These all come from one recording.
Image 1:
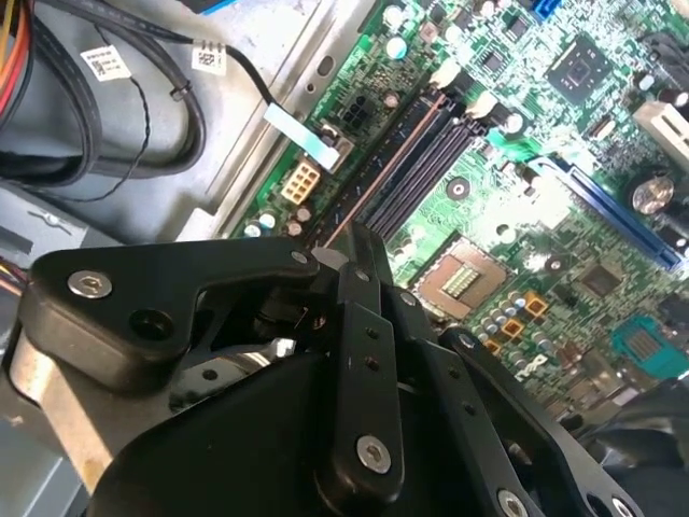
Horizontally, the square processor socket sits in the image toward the right.
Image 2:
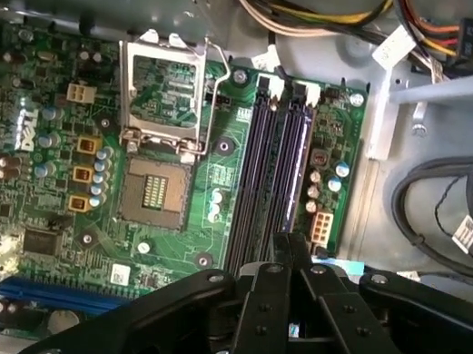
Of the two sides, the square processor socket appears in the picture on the left.
